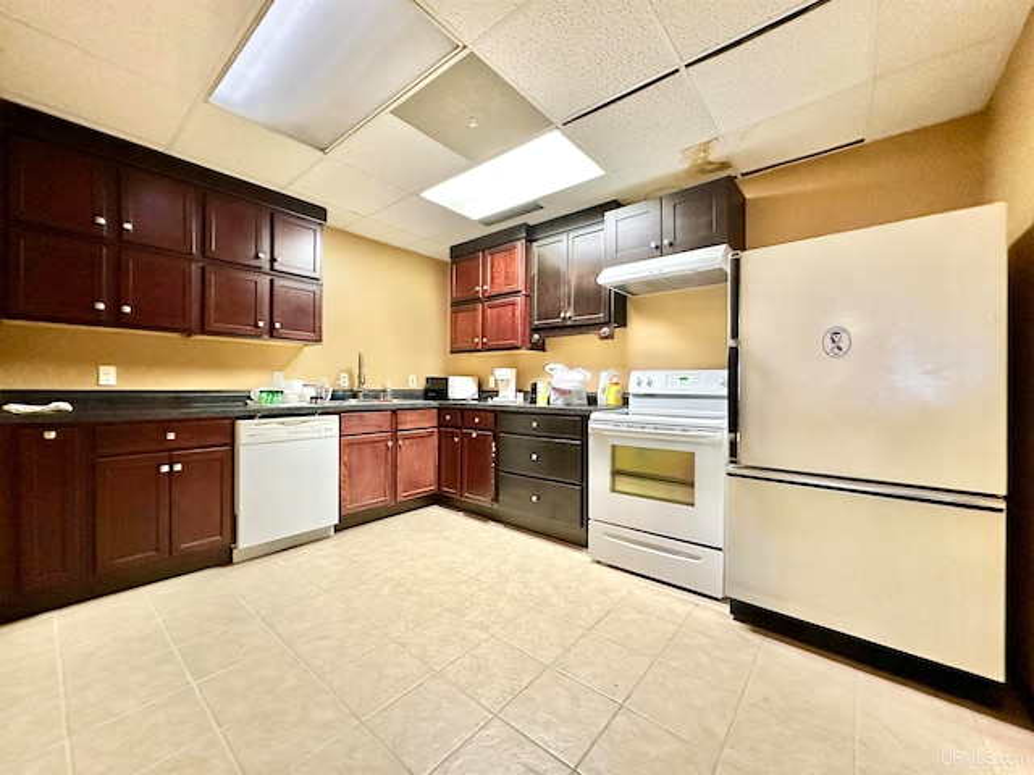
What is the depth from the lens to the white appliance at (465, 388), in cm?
409.8
